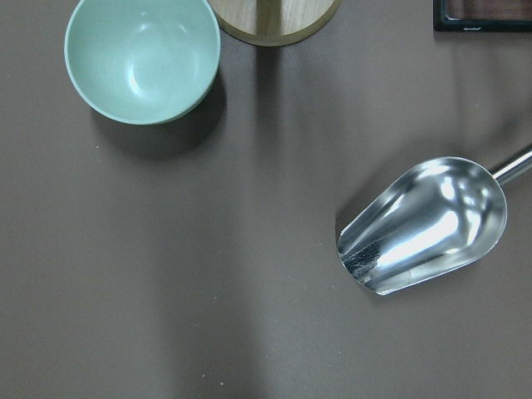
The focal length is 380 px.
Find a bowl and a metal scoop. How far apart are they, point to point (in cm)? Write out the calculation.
Bowl: pixel (142, 58), depth ≈ 37.5 cm
Metal scoop: pixel (425, 224), depth ≈ 34.7 cm
Offset across the image ≈ 30.9 cm
Depth offset = 37.5 − 34.7 = 2.8 cm
Straight-line distance = √(offset across the image² + depth offset²) = √(30.9² + 2.8²) = 31.0 cm
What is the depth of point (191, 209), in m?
0.377
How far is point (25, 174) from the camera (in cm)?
38.1
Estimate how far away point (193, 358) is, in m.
0.373
